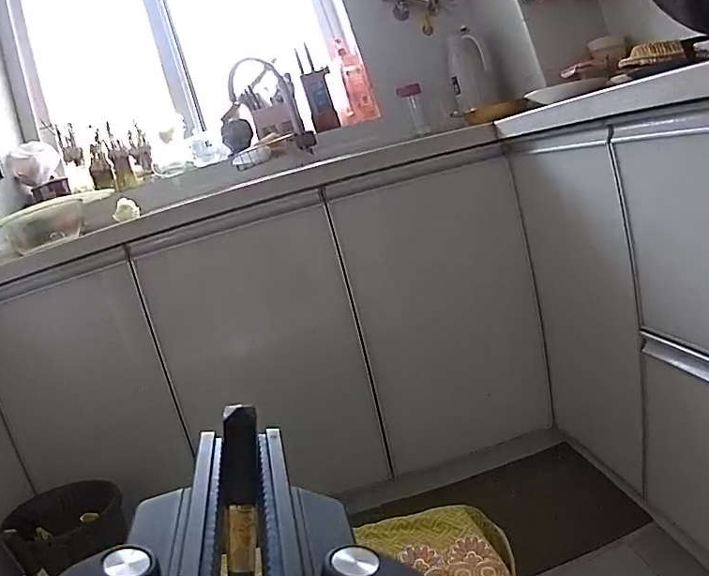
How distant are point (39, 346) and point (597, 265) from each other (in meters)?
1.092

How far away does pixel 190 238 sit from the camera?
1.092 metres

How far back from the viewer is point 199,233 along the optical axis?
1.094 m

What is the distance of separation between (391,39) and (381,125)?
27.1 centimetres

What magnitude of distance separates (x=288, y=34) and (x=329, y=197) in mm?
865

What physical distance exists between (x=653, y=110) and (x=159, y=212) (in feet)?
2.882

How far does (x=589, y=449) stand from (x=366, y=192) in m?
0.719

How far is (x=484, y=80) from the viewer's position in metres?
1.560

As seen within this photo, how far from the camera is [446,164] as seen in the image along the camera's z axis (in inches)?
45.51

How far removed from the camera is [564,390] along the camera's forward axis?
121.2 centimetres

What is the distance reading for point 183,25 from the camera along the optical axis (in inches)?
65.55

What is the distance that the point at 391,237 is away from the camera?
1.159 metres

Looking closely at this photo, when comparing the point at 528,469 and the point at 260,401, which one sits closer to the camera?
the point at 260,401

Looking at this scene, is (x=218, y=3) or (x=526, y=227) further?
(x=218, y=3)

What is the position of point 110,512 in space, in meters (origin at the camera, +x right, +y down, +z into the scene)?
(-0.430, 0.410, 0.924)

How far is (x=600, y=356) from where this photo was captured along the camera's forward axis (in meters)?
1.009

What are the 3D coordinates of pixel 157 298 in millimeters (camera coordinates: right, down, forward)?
(-388, 20, 1096)

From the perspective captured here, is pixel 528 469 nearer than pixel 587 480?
No

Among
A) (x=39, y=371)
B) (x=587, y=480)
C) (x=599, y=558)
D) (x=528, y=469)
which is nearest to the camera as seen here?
(x=599, y=558)

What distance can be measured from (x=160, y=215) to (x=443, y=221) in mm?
563

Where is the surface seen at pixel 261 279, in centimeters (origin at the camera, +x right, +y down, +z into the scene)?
(-18.3, -1.8, 112.6)

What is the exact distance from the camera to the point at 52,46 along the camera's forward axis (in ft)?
5.281

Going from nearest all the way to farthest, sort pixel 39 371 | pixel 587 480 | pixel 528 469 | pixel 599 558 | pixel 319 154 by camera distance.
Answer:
pixel 599 558
pixel 39 371
pixel 587 480
pixel 528 469
pixel 319 154
